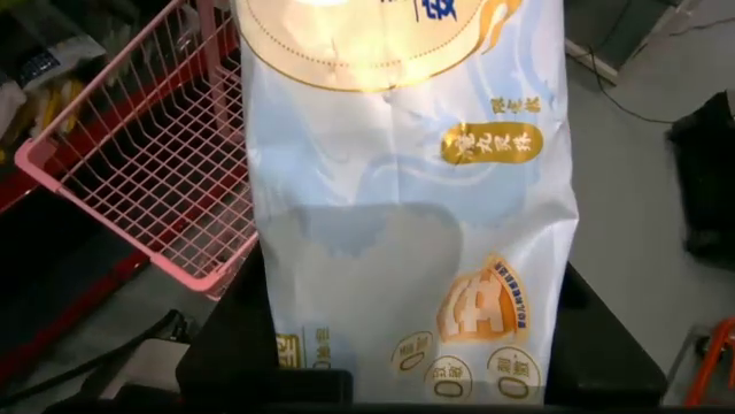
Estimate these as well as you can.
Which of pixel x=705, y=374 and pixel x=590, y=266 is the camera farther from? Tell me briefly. Pixel x=590, y=266, by depth.
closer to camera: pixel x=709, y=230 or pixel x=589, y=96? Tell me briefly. That would be pixel x=709, y=230.
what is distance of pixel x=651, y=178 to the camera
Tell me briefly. 1.33 m, roughly.
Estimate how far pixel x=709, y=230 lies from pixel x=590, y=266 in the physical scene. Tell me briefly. Estimated: 0.37 m.
